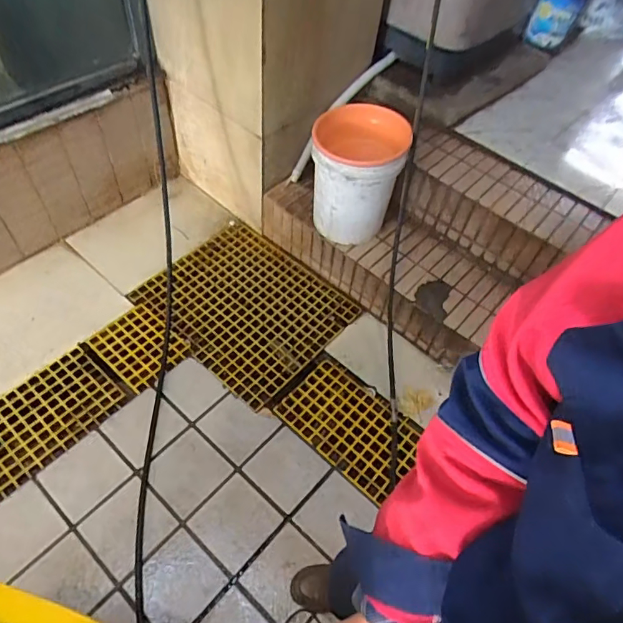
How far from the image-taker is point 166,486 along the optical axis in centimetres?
142.1

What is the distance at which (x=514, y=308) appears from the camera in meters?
0.403

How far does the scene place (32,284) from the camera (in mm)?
1865

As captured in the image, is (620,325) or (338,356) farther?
(338,356)

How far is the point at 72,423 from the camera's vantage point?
1.540m

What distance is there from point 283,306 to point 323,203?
443mm

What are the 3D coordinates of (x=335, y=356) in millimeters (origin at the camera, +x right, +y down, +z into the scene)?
(88, 163, 1756)

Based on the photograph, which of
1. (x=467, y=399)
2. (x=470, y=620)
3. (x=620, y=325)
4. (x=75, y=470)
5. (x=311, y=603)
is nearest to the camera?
(x=620, y=325)

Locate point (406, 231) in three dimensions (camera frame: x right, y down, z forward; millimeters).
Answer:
(355, -297, 1796)

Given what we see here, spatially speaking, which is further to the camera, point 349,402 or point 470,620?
point 349,402

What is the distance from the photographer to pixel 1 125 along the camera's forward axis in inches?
63.68

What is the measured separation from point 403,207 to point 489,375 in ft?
4.748

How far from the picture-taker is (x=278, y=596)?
1294 millimetres

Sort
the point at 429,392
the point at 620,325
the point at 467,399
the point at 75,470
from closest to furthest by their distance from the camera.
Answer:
the point at 620,325, the point at 467,399, the point at 75,470, the point at 429,392

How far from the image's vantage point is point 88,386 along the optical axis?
1.630 metres

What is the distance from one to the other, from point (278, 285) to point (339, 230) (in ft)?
1.126

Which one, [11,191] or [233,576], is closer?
[233,576]

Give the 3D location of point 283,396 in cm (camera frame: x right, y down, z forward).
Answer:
(-9.4, 29.0, 163.9)

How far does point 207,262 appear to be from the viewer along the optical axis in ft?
6.501

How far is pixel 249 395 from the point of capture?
1.636 metres

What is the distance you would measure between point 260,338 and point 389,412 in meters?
0.536

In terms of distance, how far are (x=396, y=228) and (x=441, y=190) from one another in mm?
206

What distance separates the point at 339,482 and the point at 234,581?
1.303 feet
